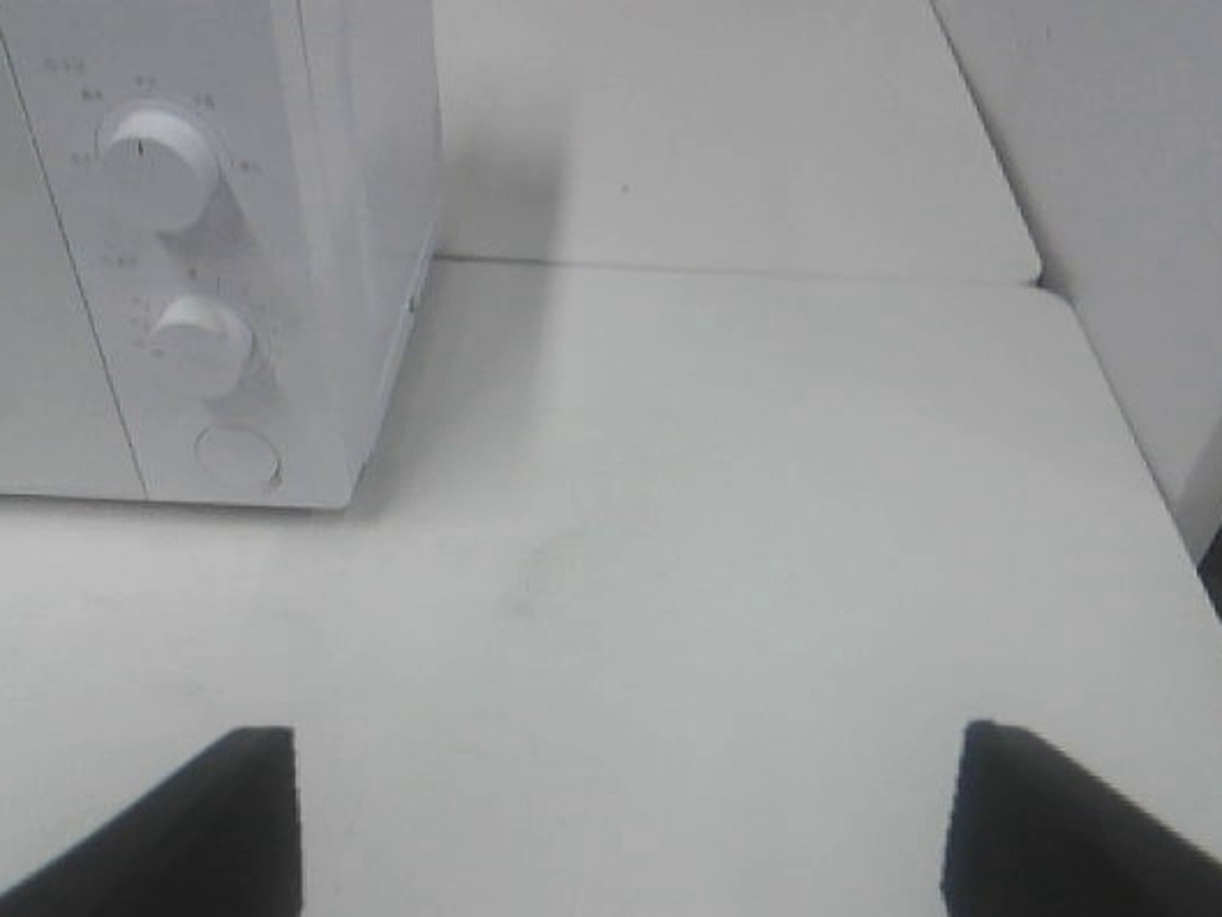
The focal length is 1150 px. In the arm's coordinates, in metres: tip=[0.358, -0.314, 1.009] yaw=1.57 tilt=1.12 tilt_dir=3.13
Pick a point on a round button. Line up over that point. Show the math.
Round button: at (162, 162)
Spot straight below the gripper: below the image
Gap right in the image ≈ -0.149 m
Gap up in the image ≈ 0.303 m
Image right, in the arm's axes = (cos(yaw), sin(yaw)) = (cos(1.57), sin(1.57)) = (0.001, 1.000)
Image up, in the arm's axes = (-sin(yaw), cos(yaw)) = (-1.000, 0.001)
Move = gap right × image right + gap up × image up = -0.149 × (0.001, 1.000) + 0.303 × (-1.000, 0.001) = (-0.303, -0.149) m
Target = tip + move = (0.358, -0.314) + (-0.303, -0.149) = (0.055, -0.463) m
Distance to move = √((-0.303)² + (-0.149)²) = 0.338 m
Lined up already (within 0.02 m)? 0.338 ≥ 0.02, so no
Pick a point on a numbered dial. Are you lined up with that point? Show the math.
Numbered dial: at (202, 345)
Spot straight below the gripper: below the image
Gap right in the image ≈ -0.150 m
Gap up in the image ≈ 0.298 m
Image right, in the arm's axes = (cos(yaw), sin(yaw)) = (cos(1.57), sin(1.57)) = (0.001, 1.000)
Image up, in the arm's axes = (-sin(yaw), cos(yaw)) = (-1.000, 0.001)
Move = gap right × image right + gap up × image up = -0.150 × (0.001, 1.000) + 0.298 × (-1.000, 0.001) = (-0.298, -0.150) m
Target = tip + move = (0.358, -0.314) + (-0.298, -0.150) = (0.060, -0.464) m
Distance to move = √((-0.298)² + (-0.150)²) = 0.334 m
Lined up (within 0.02 m)? 0.334 ≥ 0.02, so no
